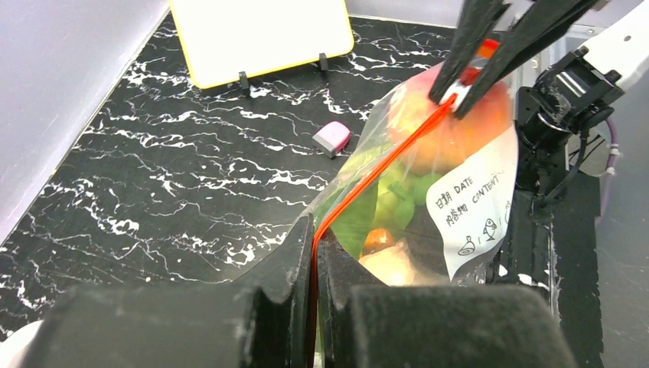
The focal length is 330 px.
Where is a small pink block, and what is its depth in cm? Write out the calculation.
Position in the image: (332, 136)
Opposite edges: (320, 150), (345, 125)
Apparent size = √((345 - 320)² + (150 - 125)²) = 35 px
True size ≈ 5.7 cm
Depth = focal length × true size / apparent size = 330 × 5.7 / 35 = 53.7 cm
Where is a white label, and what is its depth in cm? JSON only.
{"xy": [469, 195], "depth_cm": 18.2}
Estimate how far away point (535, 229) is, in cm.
45.3
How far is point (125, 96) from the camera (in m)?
0.63
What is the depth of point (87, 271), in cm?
47.6
